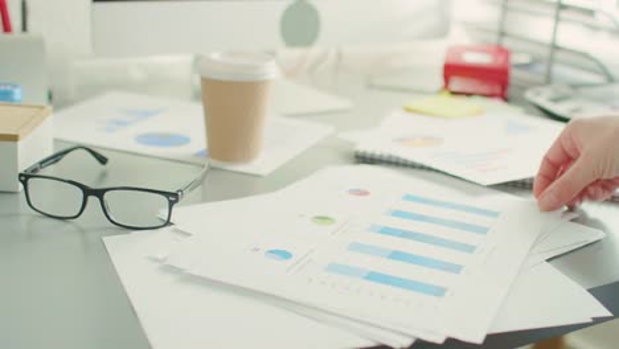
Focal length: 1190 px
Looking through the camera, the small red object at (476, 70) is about 148.5 cm away.
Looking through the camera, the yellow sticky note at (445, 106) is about 139.4 cm away.
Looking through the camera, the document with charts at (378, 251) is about 98.5 cm away.
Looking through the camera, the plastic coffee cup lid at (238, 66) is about 114.7 cm away.
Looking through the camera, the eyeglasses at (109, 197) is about 109.5 cm away.
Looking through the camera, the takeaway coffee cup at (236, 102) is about 116.0 cm away.
